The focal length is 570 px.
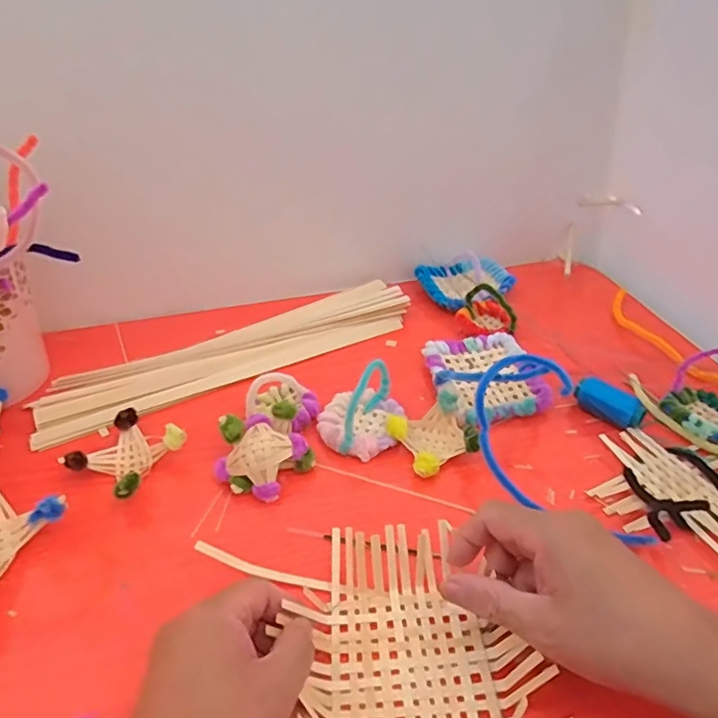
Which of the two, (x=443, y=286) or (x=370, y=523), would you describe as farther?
(x=443, y=286)

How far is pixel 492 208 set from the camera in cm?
68.0

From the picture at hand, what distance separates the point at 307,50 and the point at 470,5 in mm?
169

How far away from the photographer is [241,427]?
0.437 meters

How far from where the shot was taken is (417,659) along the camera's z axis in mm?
320

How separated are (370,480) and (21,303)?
1.037 feet

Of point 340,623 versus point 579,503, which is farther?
point 579,503

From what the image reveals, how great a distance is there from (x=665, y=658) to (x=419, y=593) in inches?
5.47

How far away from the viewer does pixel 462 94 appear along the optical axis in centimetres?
61.4

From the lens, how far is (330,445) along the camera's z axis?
442mm

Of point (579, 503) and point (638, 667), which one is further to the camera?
point (579, 503)

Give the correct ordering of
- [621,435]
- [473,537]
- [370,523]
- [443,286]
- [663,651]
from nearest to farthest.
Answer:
[663,651], [473,537], [370,523], [621,435], [443,286]

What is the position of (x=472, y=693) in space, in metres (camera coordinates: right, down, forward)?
(0.060, 0.178, 0.304)

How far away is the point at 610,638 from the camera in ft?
0.845

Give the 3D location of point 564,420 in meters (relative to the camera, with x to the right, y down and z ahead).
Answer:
(0.173, 0.052, 0.484)

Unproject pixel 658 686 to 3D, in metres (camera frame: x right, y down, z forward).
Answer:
(0.130, 0.142, 0.248)

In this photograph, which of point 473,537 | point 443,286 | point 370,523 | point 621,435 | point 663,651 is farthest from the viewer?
point 443,286

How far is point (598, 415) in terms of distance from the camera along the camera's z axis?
0.469 metres

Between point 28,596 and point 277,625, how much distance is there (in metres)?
0.168

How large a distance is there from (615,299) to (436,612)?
1.324 ft

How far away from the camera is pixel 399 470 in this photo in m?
0.433

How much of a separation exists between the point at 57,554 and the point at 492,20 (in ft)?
1.944

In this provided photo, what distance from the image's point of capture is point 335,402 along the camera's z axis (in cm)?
47.6
